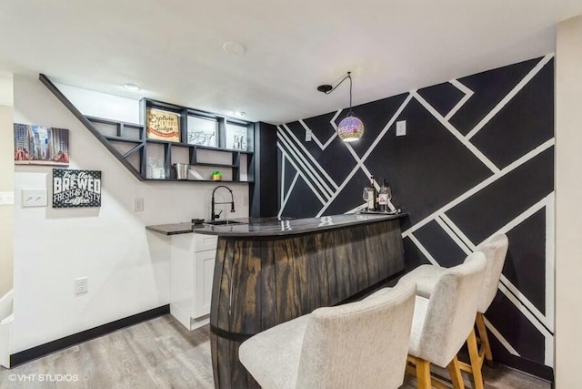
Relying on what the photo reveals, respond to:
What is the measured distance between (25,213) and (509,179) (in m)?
3.74

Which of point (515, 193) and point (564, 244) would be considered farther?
point (515, 193)

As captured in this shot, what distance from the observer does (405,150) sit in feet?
8.45

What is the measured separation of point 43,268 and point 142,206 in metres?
0.88

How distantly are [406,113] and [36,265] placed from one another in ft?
11.3

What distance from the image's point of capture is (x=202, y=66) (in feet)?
6.65

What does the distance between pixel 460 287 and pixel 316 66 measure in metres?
1.71

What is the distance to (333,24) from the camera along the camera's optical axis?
152 cm

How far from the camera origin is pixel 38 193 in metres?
2.13

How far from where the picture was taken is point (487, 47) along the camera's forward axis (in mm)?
1776

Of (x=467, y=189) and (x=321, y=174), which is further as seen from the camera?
(x=321, y=174)

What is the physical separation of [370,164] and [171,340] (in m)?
2.52

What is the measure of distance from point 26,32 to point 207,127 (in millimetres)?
1746

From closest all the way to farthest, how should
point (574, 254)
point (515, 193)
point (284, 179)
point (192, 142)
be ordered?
point (574, 254) → point (515, 193) → point (192, 142) → point (284, 179)

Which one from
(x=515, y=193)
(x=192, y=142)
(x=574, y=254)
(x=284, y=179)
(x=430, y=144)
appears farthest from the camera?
(x=284, y=179)

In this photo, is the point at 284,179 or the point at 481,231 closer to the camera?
the point at 481,231

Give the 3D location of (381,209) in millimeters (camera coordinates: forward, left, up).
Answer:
(2680, -909, -155)

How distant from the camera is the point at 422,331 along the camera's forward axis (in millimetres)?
1173

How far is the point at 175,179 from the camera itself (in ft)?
9.48

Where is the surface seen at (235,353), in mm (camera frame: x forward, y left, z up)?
(1366, 286, -815)

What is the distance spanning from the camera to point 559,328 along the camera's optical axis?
1523 mm

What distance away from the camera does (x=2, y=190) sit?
271 cm

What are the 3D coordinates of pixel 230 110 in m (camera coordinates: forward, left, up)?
(3.12, 0.71, 0.98)
